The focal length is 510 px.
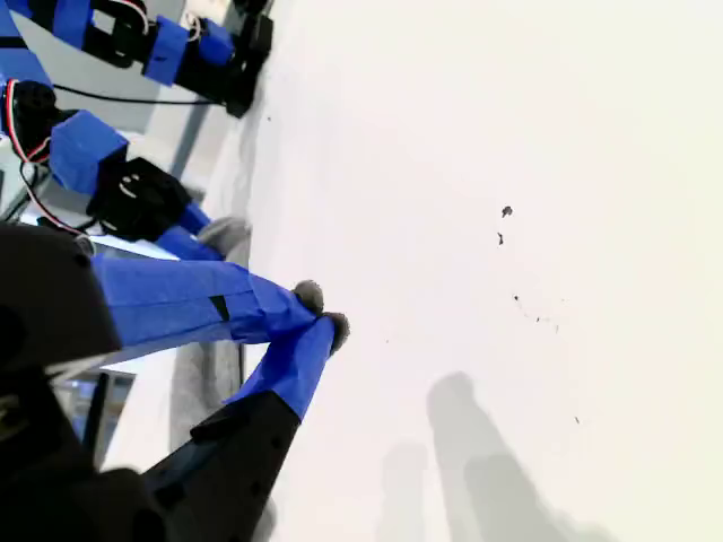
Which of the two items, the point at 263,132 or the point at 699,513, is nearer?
the point at 699,513

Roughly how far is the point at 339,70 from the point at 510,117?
17.7 cm

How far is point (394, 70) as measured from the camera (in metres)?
0.243

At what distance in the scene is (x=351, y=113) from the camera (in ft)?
0.899

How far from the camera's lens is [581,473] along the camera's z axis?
4.31 inches

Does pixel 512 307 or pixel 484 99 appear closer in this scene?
pixel 512 307

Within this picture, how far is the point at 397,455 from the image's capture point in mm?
163

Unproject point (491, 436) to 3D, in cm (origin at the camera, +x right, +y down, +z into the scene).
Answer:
(3.3, 4.3, 13.3)

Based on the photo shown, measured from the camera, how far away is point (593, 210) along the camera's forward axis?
125mm

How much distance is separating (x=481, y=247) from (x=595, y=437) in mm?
64

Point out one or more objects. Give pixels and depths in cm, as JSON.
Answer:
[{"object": "towel", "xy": [209, 385], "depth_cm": 33.8}]

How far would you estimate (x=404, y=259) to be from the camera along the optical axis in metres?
0.190

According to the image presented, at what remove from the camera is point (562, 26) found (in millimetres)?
152

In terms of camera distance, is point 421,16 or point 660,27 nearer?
point 660,27

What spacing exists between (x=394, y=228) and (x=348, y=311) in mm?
41

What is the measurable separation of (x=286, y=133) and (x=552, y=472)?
1.014 feet

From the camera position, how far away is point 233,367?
1.026 ft

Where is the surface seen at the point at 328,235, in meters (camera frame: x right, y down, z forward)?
(-0.019, -0.018, 0.256)
